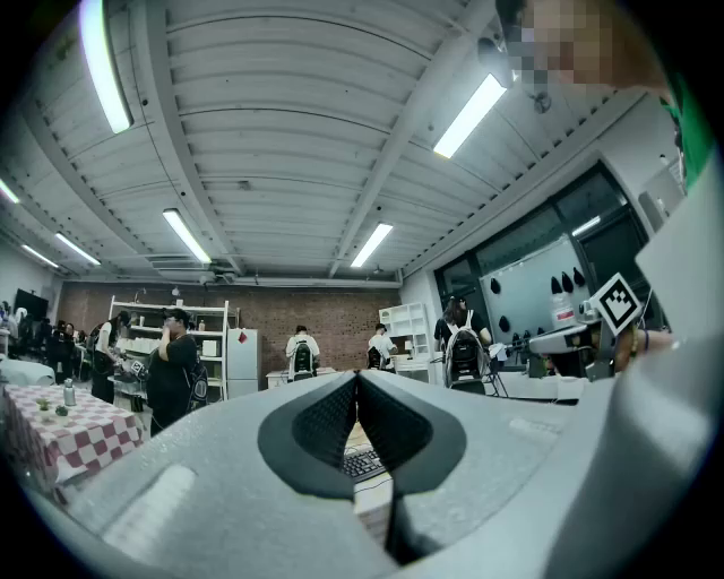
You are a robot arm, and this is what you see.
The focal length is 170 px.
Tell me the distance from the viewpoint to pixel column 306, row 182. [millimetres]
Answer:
1706 millimetres
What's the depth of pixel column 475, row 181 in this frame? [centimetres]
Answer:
177.9 centimetres
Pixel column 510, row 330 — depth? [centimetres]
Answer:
221.5 centimetres
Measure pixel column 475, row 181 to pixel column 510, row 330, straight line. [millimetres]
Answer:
2370 millimetres
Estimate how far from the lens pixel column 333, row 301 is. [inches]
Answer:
157.0 inches
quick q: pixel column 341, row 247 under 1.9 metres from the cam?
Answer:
no
